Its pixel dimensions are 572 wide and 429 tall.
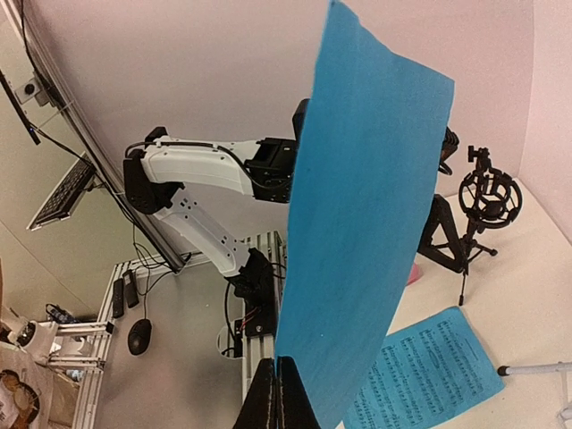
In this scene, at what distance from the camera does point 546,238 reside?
561mm

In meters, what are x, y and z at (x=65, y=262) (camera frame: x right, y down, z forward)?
(-1.222, 0.269, 1.448)

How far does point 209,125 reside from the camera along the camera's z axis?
61.0 centimetres

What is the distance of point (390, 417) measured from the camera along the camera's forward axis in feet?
1.442

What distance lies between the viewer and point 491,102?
586mm

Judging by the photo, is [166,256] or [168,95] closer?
[168,95]

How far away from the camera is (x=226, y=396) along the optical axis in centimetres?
55.2

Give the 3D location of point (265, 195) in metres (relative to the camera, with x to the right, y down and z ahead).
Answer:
(-0.018, -0.025, 0.391)

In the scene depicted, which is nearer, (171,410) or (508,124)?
(171,410)

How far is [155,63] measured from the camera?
0.510 metres

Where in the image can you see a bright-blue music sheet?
[367,214]

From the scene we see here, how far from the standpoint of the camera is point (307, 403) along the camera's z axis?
0.067 m

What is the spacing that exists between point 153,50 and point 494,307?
0.851m

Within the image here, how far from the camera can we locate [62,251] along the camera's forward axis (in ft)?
4.578

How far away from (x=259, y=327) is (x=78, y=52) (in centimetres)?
69.7

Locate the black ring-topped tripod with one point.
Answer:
[487, 199]

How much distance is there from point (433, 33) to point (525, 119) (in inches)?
14.94

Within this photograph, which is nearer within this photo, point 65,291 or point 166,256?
point 166,256

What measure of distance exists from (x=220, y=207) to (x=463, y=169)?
2.141 feet
